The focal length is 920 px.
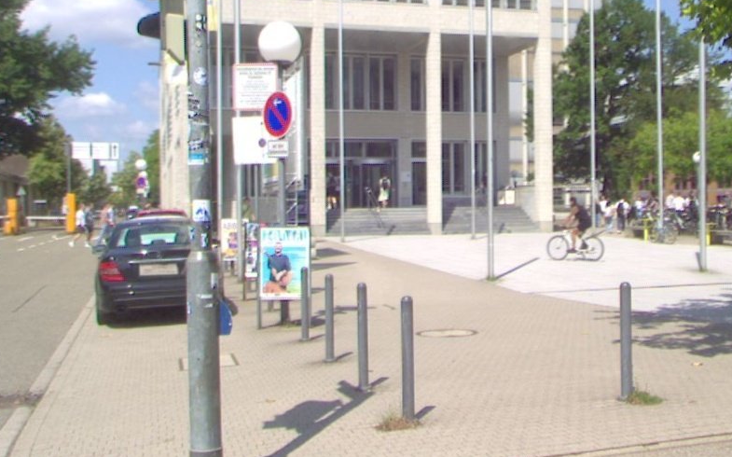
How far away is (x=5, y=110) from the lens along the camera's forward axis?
73387mm

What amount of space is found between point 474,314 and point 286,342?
3.70 meters

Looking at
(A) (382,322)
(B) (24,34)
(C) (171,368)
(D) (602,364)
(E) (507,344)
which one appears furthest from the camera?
(B) (24,34)

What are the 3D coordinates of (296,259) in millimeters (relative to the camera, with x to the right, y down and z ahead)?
(-882, 386, 11839)

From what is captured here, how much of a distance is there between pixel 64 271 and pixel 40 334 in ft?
38.5

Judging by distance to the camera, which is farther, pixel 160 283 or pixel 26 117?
pixel 26 117

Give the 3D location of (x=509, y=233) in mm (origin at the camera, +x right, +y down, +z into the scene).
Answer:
(6609, 218, 41482)

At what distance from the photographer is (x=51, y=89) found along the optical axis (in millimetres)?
62885

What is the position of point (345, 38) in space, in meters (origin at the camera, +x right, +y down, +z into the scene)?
(-0.91, -8.62, 43.19)

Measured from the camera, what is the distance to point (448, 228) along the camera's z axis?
42411 mm

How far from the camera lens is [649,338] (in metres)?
10.1

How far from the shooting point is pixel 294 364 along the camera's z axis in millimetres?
8905

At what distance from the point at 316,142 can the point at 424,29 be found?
7108 millimetres

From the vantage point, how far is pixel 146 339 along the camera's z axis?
11314 millimetres

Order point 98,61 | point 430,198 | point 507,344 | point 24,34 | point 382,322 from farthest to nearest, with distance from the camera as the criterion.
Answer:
1. point 98,61
2. point 24,34
3. point 430,198
4. point 382,322
5. point 507,344

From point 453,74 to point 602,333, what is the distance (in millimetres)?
38789

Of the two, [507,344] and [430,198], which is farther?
[430,198]

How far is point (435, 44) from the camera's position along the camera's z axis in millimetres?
41807

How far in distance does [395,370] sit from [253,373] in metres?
1.34

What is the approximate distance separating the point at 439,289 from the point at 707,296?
16.2 ft

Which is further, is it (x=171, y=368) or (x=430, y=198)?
(x=430, y=198)

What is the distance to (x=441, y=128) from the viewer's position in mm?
41968

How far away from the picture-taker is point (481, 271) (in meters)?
22.1
